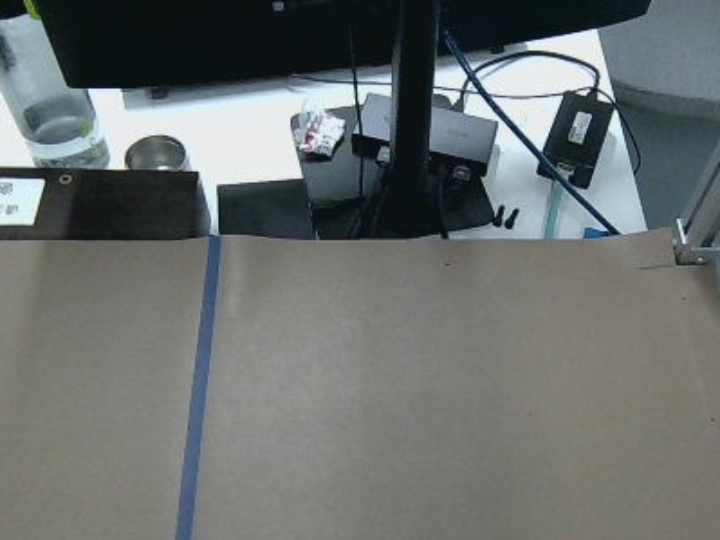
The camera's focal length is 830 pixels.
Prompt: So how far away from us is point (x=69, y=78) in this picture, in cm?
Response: 71.6cm

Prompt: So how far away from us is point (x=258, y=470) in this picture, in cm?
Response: 55.6cm

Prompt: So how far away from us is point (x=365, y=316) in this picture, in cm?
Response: 62.3cm

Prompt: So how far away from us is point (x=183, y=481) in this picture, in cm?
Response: 55.3cm

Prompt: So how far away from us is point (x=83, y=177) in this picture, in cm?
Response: 75.4cm

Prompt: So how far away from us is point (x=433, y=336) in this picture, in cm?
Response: 61.2cm

